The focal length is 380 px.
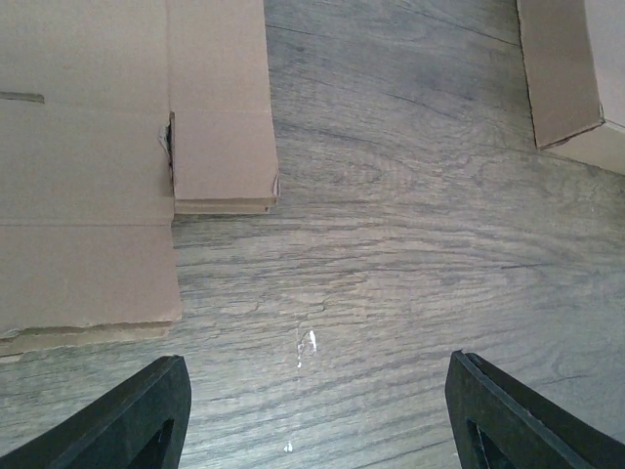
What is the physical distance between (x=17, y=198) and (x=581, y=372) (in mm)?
451

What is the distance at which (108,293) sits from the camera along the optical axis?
16.6 centimetres

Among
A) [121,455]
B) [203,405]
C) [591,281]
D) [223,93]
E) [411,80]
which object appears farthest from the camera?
[591,281]

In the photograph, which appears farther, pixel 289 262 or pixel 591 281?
pixel 591 281

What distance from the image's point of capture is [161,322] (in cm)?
17.0

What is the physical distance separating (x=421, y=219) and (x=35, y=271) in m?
0.246

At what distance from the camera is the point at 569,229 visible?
38.5 centimetres

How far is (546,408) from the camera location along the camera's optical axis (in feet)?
0.207

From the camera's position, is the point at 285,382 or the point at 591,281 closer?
the point at 285,382

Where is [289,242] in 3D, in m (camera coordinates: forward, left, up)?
(0.246, 0.017, -0.003)

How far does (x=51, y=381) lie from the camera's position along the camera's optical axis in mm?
179

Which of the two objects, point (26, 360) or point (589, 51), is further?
point (589, 51)

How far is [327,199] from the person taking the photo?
26.4 cm

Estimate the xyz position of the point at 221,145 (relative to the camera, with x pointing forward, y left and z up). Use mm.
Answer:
(216, 54, 53)

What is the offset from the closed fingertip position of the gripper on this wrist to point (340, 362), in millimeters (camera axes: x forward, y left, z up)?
(152, -15, -46)

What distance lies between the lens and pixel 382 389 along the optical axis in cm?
25.8

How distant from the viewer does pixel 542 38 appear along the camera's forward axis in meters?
0.384

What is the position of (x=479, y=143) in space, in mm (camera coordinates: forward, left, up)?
(345, -148, 86)

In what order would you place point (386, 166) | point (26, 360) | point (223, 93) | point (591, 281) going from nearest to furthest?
point (26, 360), point (223, 93), point (386, 166), point (591, 281)

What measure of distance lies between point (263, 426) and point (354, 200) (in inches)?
6.16

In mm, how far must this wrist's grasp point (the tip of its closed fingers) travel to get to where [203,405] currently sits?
140

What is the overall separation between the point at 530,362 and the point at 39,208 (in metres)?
0.370

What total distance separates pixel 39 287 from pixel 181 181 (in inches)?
3.17

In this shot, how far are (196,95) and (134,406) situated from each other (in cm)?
19.7

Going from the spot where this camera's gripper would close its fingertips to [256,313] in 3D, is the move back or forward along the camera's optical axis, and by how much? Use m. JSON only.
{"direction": "forward", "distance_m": 0.133}

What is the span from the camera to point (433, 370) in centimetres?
27.9

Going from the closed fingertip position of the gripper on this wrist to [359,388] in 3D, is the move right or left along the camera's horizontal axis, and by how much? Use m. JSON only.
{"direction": "right", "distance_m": 0.028}
